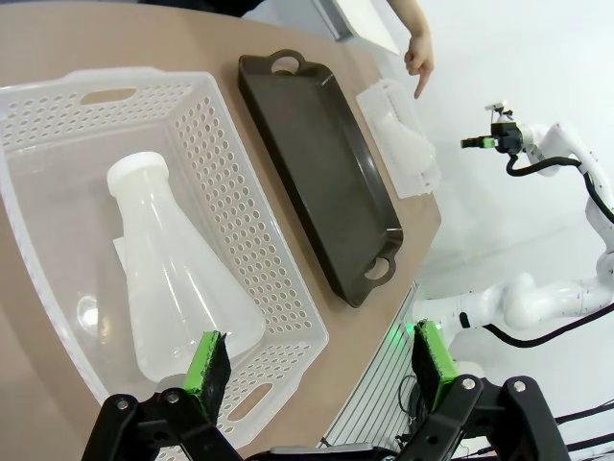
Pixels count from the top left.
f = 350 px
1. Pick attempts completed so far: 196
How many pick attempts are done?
So far, 196 pick attempts have been completed.
2. Please tell me the depth of the dark brown handled tray seen at 317,163 as seen from the camera. Report lengths in cm. A rough figure will do.
54 cm
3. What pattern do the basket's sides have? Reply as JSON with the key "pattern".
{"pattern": "rows of small holes"}
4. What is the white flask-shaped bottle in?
It is in a white plastic basket with holes in its sides.
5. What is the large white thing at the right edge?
A robot arm
